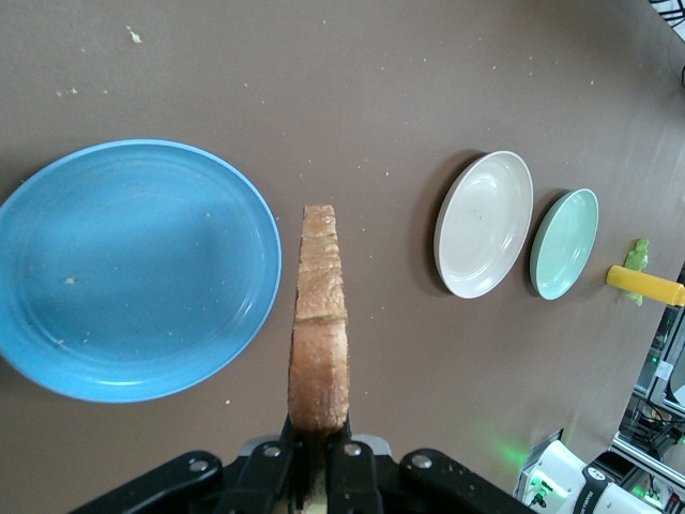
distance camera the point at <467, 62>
From the lens, the point at <467, 62> is about 17.8 inches away.
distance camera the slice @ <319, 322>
From the lens, the slice @ <319, 322> is about 5.3 inches away.
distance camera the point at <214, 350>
From the lens, the point at <214, 350> is about 13.9 inches away.
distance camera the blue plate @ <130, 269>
From the lens, the blue plate @ <130, 269> is about 11.9 inches away.
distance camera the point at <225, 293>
From the lens, the point at <225, 293> is about 13.8 inches away.
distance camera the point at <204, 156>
From the lens, the point at <204, 156> is about 11.6 inches away.
